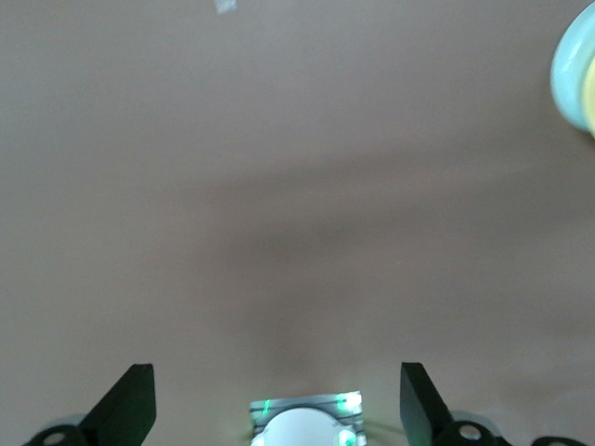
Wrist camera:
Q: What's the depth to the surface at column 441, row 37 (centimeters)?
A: approx. 52.6 cm
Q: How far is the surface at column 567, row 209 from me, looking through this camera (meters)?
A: approx. 0.605 m
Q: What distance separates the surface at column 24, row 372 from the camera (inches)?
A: approx. 29.7 in
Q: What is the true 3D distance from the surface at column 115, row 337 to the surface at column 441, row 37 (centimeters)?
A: approx. 68.6 cm
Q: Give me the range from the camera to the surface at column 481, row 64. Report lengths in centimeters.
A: approx. 53.6 cm
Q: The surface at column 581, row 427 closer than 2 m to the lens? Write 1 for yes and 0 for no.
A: 1
